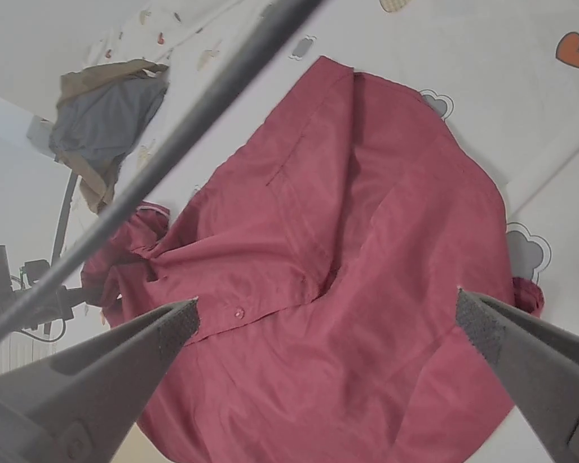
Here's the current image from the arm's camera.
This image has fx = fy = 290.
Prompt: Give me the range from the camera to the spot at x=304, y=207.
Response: About 285 mm.

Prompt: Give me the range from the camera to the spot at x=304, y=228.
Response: About 276 mm.

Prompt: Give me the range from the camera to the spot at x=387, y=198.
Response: About 224 mm.

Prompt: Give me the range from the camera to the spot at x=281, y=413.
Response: About 252 mm.

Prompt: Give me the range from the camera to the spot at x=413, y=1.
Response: About 250 mm.

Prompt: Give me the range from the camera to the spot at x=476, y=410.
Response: About 158 mm.

